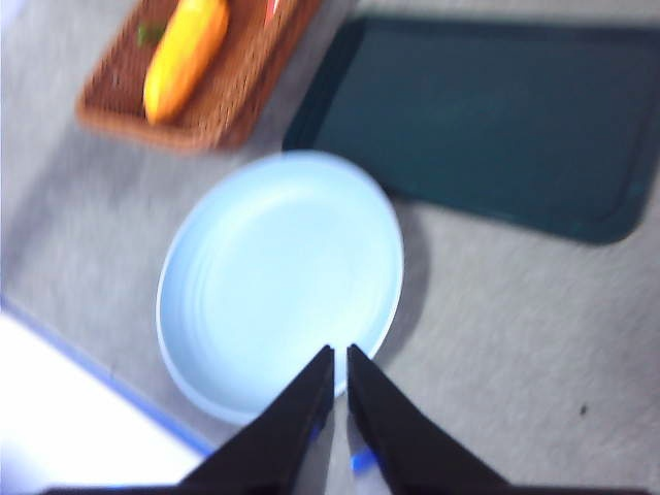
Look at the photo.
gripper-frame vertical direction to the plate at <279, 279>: down
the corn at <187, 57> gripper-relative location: 0.14 m to the left / 0.08 m up / 0.37 m forward
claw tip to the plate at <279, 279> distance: 0.24 m
